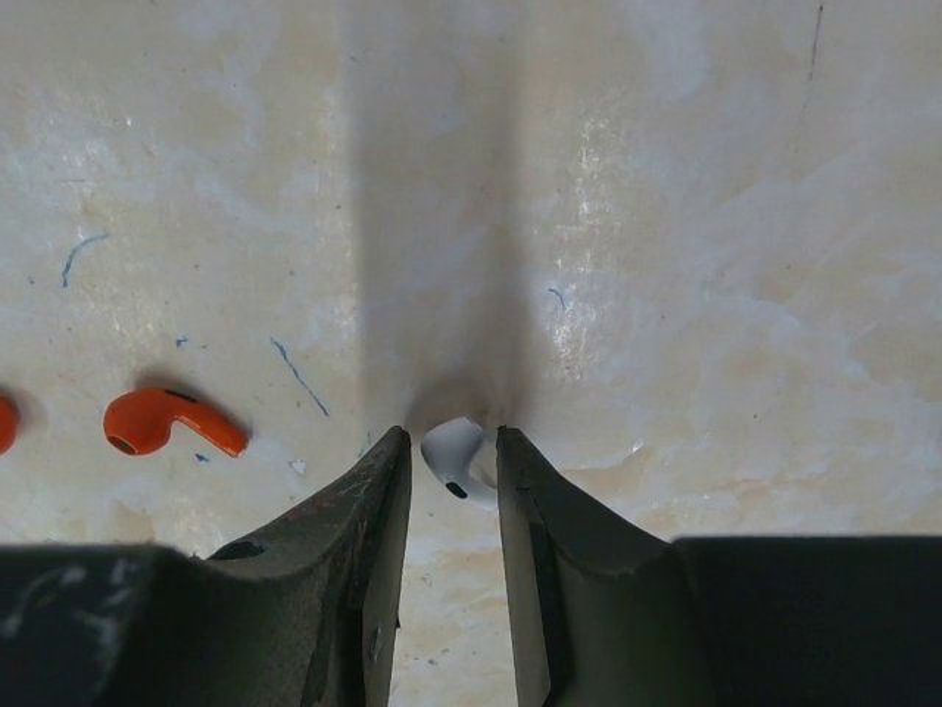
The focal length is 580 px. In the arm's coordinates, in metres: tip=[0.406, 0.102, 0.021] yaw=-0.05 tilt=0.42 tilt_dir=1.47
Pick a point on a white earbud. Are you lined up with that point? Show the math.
White earbud: pixel (449, 445)
Spot straight below the gripper: (456, 436)
Error right in the picture ≈ -0.002 m
Error up in the picture ≈ -0.002 m
Picture right, in the arm's axes = (cos(yaw), sin(yaw)) = (cos(-0.05), sin(-0.05)) = (0.999, -0.050)
Picture up, in the arm's axes = (-sin(yaw), cos(yaw)) = (0.050, 0.999)
Move = error right * picture right + error up * picture up = -0.002 * (0.999, -0.050) + (-0.002) * (0.050, 0.999) = (-0.002, -0.002) m
Goal = tip + move = (0.406, 0.102) + (-0.002, -0.002) = (0.404, 0.100) m
Length of the move = sqrt((-0.002)^2 + (-0.002)^2) = 0.003 m
Lined up (within 0.02 m)? 0.003 < 0.02, so yes
